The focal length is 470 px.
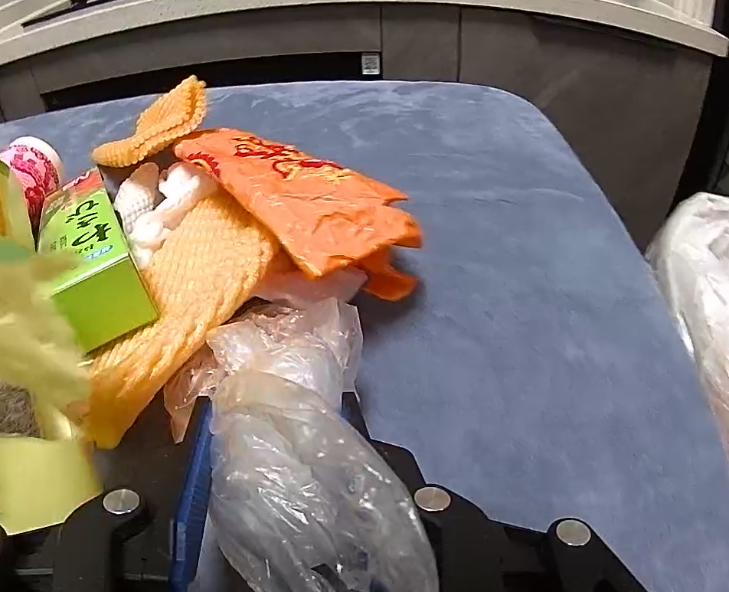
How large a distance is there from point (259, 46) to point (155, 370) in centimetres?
64.0

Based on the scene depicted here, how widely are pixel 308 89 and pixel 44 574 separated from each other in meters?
0.407

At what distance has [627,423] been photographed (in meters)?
0.170

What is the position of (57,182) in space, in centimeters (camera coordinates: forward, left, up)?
(25.3, 19.4, 7.5)

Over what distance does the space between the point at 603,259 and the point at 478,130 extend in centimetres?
14.8

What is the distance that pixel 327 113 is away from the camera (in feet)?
1.155

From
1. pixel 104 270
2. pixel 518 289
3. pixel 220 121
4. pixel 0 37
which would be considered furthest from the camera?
pixel 0 37

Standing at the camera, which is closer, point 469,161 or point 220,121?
point 469,161

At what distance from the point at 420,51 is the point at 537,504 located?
0.661 meters

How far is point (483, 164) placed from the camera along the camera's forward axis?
11.81 inches

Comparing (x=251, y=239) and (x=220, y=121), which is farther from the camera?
(x=220, y=121)

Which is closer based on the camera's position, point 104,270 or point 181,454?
point 181,454

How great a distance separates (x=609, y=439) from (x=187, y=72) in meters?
0.730

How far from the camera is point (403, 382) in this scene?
0.183 metres

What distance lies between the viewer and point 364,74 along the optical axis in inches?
26.59

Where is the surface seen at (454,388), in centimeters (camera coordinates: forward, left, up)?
(18.1, -3.6, -3.6)

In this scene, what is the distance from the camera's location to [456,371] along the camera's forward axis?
0.187 metres

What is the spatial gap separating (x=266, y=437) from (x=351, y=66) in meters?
0.680

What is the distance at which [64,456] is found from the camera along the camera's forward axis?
8.7cm

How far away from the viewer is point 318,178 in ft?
0.571

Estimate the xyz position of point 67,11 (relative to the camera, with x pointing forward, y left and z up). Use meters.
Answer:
(0.610, 0.502, 0.518)

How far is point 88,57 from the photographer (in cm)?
60.2

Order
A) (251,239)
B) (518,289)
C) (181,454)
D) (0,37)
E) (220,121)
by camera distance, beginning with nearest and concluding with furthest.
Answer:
(181,454) → (251,239) → (518,289) → (220,121) → (0,37)
